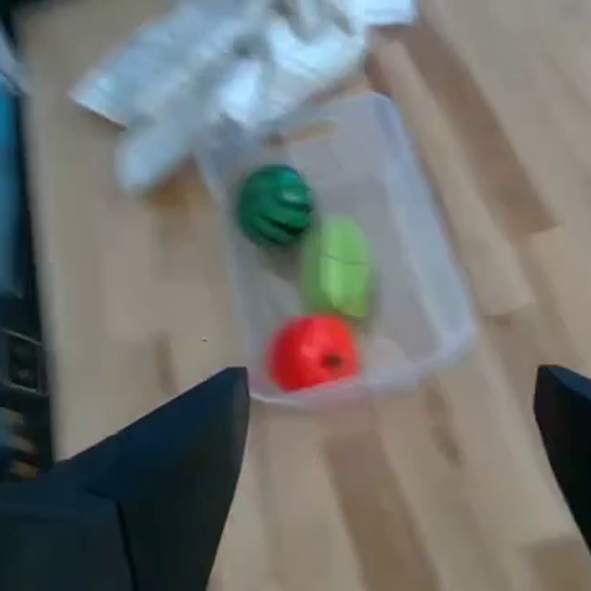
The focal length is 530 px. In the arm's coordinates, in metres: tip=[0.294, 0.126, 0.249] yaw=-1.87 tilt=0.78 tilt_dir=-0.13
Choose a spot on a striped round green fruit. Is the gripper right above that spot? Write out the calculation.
Striped round green fruit: at (274, 207)
Where the gripper would land: (428, 484)
Offset right in the picture ≈ -0.095 m
Offset up in the picture ≈ 0.178 m
Picture right, in the arm's axes = (cos(yaw), sin(yaw)) = (cos(-1.87), sin(-1.87)) = (-0.295, -0.956)
Picture up, in the arm's axes = (-sin(yaw), cos(yaw)) = (0.956, -0.295)
Move = offset right · picture right + offset up · picture up = -0.095 · (-0.295, -0.956) + 0.178 · (0.956, -0.295) = (0.198, 0.038) m
Target = tip + move = (0.294, 0.126) + (0.198, 0.038) = (0.492, 0.164) m
Distance to move = √(0.198² + 0.038²) = 0.202 m
Lined up (within 0.02 m)? 0.202 ≥ 0.02, so no
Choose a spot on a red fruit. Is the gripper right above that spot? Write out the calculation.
Red fruit: at (314, 358)
Where the gripper would land: (428, 484)
Offset right in the picture ≈ -0.065 m
Offset up in the picture ≈ 0.070 m
Picture right, in the arm's axes = (cos(yaw), sin(yaw)) = (cos(-1.87), sin(-1.87)) = (-0.295, -0.956)
Picture up, in the arm's axes = (-sin(yaw), cos(yaw)) = (0.956, -0.295)
Move = offset right · picture right + offset up · picture up = -0.065 · (-0.295, -0.956) + 0.070 · (0.956, -0.295) = (0.086, 0.041) m
Target = tip + move = (0.294, 0.126) + (0.086, 0.041) = (0.380, 0.167) m
Distance to move = √(0.086² + 0.041²) = 0.095 m
Lined up (within 0.02 m)? 0.095 ≥ 0.02, so no
